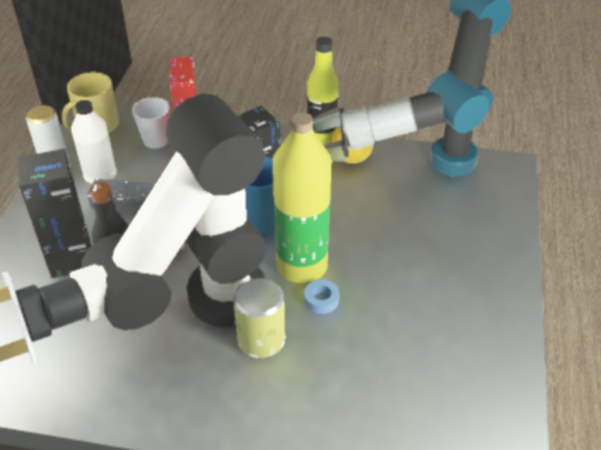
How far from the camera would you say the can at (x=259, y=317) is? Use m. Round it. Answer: 1.1
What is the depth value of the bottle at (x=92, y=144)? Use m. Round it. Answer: 1.4
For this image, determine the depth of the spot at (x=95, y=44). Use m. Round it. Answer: 2.8
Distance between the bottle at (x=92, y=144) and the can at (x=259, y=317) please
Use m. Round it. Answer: 0.5
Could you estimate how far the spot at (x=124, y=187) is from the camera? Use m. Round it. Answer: 1.4
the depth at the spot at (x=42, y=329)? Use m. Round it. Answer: 1.1
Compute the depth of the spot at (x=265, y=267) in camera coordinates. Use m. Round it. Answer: 1.3
